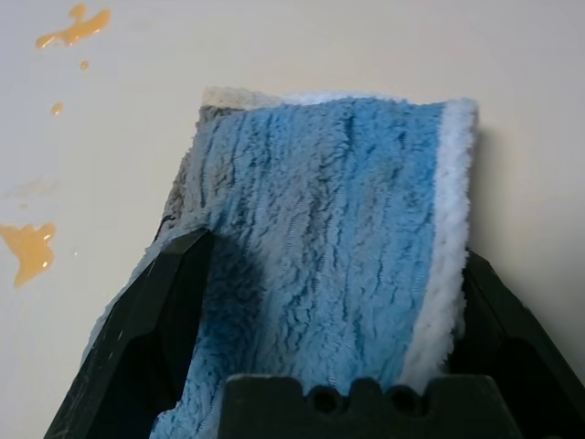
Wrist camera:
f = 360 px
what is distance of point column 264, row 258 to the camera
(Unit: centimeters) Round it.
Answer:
11 cm
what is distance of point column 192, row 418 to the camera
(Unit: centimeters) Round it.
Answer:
11 cm
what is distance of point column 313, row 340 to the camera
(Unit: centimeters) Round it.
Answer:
10 cm
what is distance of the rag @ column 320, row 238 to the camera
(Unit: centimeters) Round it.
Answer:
11 cm
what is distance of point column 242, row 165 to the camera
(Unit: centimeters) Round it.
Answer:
12 cm
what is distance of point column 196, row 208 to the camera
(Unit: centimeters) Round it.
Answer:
12 cm
